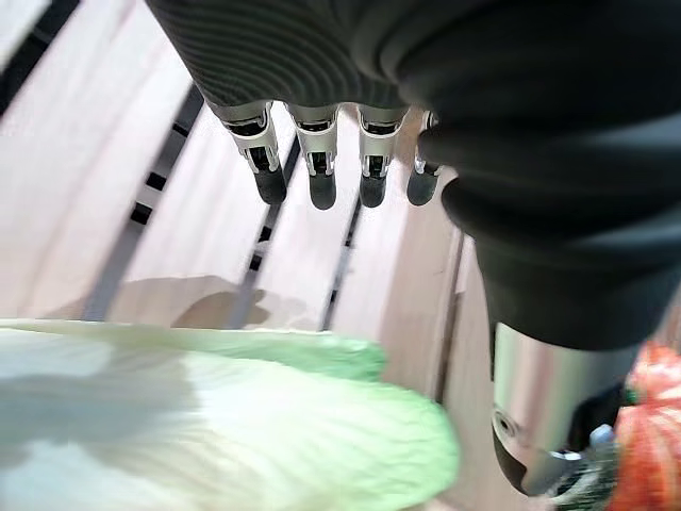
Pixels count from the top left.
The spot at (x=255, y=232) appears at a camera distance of 0.237 m.
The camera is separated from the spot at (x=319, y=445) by 0.153 m.
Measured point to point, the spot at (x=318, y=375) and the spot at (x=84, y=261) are 0.138 m apart.
